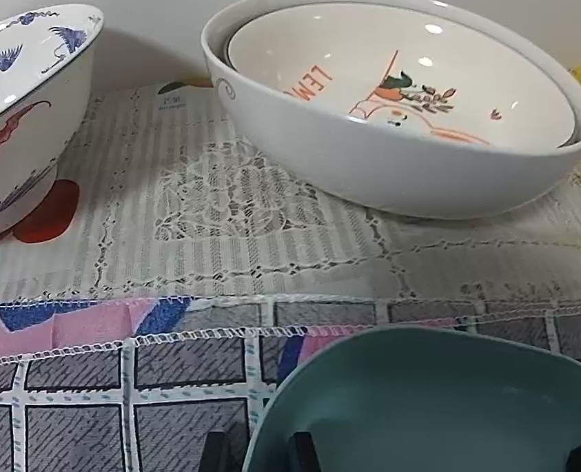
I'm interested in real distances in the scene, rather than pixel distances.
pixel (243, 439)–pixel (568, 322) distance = 15 centimeters
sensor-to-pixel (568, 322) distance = 16 centimeters
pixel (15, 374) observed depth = 12 centimeters
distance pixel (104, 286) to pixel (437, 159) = 14 centimeters
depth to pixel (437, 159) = 13 centimeters
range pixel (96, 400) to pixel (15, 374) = 4 centimeters
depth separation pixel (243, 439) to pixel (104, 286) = 5 centimeters
